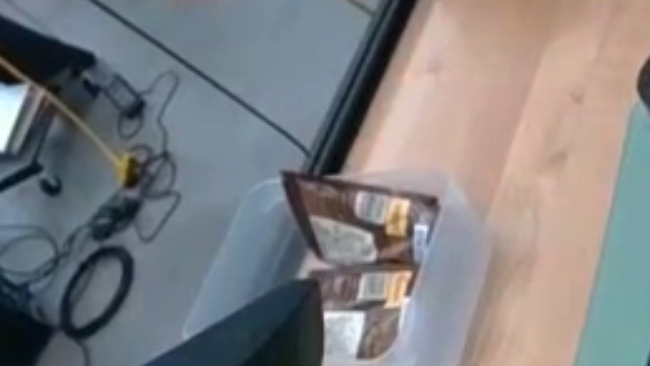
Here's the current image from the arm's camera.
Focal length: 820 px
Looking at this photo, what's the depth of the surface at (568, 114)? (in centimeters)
53.3 centimeters

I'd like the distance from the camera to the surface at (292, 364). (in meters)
0.096 meters

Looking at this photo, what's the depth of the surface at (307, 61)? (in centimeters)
255.7 centimeters

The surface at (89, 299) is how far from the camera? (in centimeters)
256.5 centimeters

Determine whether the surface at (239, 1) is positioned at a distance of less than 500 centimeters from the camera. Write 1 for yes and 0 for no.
1

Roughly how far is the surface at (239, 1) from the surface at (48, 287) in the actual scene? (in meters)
1.199 meters

